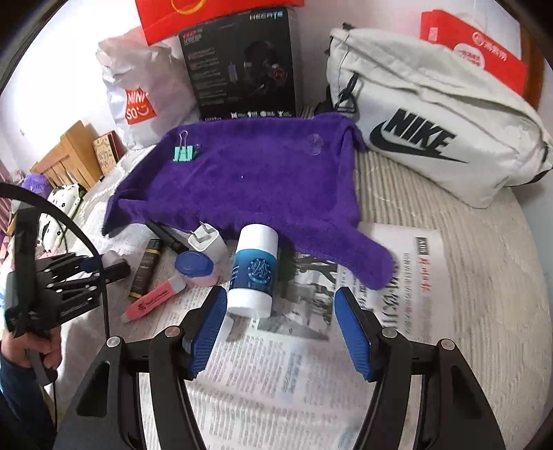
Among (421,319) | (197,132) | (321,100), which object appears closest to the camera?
(421,319)

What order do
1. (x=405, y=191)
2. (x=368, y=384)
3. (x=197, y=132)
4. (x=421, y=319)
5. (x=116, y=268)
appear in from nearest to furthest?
(x=368, y=384) < (x=421, y=319) < (x=116, y=268) < (x=405, y=191) < (x=197, y=132)

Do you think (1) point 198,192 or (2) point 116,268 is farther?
(1) point 198,192

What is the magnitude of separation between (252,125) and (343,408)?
38.3cm

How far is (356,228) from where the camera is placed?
0.177 m

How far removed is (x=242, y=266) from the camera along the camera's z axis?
0.164 meters

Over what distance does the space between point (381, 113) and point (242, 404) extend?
34.5 cm

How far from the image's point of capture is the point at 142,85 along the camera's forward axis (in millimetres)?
250

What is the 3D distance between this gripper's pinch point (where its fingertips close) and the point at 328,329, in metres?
0.061

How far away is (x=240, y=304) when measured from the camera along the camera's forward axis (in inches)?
5.77

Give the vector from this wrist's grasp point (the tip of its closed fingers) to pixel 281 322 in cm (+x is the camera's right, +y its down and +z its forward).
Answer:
(-0.2, 3.5, 3.7)

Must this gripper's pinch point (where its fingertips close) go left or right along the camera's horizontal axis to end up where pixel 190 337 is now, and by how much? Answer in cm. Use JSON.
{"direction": "left", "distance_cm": 3.7}

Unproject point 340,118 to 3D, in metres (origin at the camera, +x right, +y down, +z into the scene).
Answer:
(0.086, -0.173, 0.271)

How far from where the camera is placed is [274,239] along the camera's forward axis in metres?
0.185

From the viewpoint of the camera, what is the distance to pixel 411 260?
178mm

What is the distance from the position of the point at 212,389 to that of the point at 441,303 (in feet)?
0.700

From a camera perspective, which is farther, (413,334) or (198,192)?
(198,192)

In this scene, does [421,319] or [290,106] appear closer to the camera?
[421,319]

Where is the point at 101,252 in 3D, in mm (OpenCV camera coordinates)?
(-268, 25, 231)

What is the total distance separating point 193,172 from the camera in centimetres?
29.4

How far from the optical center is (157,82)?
0.268 meters

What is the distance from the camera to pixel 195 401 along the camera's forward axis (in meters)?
0.124

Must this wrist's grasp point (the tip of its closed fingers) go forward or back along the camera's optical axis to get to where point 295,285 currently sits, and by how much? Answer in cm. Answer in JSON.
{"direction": "forward", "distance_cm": 5.6}

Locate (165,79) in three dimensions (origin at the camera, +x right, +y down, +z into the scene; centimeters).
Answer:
(-22.4, -29.9, 27.8)

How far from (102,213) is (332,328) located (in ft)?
1.306

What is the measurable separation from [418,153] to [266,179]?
208mm

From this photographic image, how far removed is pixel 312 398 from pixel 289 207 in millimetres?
187
